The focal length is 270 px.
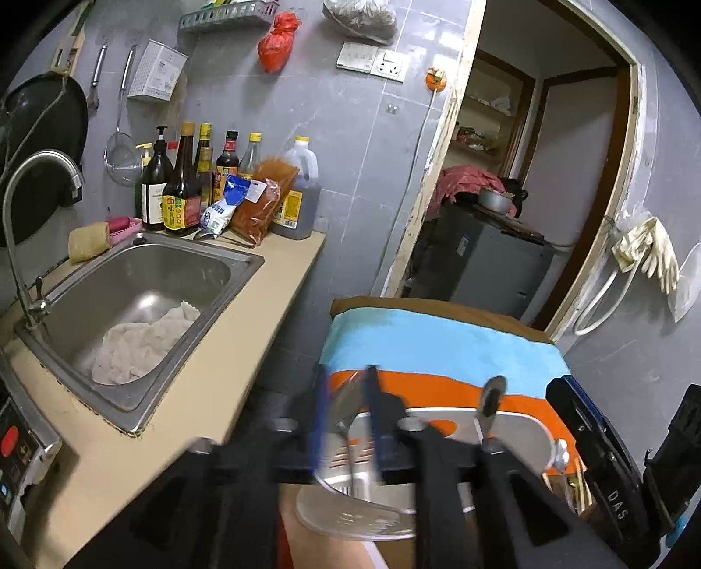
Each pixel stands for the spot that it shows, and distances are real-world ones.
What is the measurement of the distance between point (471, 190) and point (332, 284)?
4.096 feet

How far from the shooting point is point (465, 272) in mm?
1127

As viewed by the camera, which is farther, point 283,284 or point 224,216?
point 224,216

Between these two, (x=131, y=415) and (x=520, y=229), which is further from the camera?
(x=520, y=229)

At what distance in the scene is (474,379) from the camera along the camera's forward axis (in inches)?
14.57

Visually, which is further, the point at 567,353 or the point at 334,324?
the point at 567,353

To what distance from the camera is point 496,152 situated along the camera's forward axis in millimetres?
1573

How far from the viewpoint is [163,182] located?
1.551ft

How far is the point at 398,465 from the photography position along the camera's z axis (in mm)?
66

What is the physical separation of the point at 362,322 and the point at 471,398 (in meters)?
0.206

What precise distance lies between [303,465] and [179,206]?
61.2 centimetres

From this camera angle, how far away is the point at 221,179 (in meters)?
0.596

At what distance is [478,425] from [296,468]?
0.160 metres

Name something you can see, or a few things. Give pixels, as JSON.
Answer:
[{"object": "metal utensil", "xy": [351, 403]}, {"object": "caddy", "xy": [373, 504]}]

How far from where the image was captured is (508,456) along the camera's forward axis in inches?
2.46

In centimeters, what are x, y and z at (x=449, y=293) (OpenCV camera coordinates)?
(49.4, -5.8, 123.5)

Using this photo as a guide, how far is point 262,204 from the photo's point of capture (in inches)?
21.97

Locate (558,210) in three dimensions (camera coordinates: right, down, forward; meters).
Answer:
(1.159, -0.519, 1.069)
